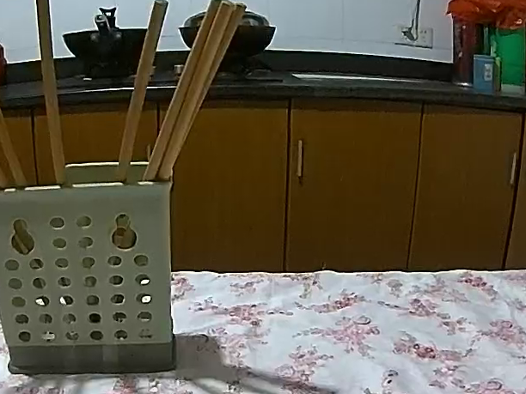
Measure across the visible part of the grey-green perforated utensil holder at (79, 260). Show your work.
Actual size ≈ 15.8 cm
Edge pixels: (71, 165), (78, 372)
Size in pixels = √((78 - 71)² + (372 - 165)²) = 207 px
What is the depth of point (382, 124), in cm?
150.4
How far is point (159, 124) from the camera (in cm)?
150.7
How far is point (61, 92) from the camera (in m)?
1.50
